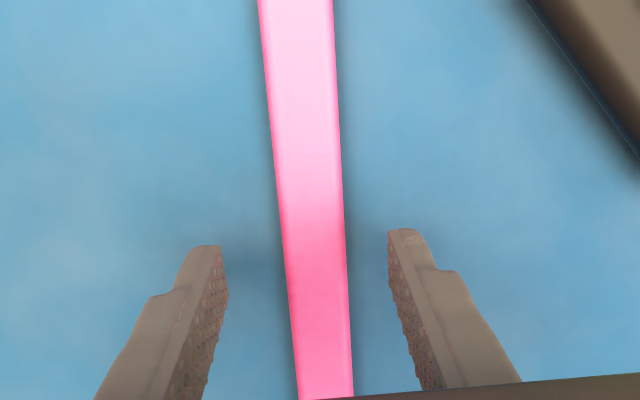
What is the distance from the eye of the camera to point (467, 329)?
4.18 inches

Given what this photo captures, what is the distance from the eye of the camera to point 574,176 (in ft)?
0.565

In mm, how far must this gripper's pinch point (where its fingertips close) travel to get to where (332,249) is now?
13

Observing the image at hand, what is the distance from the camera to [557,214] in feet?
0.582

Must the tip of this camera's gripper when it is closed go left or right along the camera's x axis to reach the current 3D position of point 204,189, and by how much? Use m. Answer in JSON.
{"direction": "left", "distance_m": 0.035}

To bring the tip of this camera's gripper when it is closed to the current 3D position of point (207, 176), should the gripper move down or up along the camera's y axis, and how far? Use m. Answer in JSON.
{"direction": "up", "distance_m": 0.029}

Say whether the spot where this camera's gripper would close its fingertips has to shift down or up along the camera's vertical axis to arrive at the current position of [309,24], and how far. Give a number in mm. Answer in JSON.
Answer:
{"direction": "up", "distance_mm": 72}

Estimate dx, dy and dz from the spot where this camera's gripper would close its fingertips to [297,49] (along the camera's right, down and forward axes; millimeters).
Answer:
(-2, -65, -16)

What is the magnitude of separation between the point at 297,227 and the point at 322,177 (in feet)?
0.064

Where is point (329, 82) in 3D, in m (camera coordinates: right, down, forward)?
(0.003, -0.036, 0.151)

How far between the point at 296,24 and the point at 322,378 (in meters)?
0.128

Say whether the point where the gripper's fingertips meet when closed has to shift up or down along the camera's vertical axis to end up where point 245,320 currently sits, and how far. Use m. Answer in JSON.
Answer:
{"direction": "down", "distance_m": 0.025}

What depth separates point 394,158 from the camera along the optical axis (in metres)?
0.168

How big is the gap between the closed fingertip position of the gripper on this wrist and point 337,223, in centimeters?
1.7

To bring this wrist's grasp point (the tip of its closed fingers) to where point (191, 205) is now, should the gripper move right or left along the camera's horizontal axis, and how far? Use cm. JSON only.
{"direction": "left", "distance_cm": 4.0}

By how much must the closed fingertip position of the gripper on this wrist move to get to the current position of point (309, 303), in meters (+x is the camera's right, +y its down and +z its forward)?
(0.001, 0.016, 0.016)

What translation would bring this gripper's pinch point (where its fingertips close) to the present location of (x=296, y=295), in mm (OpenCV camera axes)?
(-4, 13, 14)

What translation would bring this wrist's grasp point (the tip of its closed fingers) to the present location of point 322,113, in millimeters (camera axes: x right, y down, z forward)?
(5, -48, -9)

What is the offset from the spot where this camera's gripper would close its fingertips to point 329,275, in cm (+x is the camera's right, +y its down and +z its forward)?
(0.8, 0.6, 1.2)
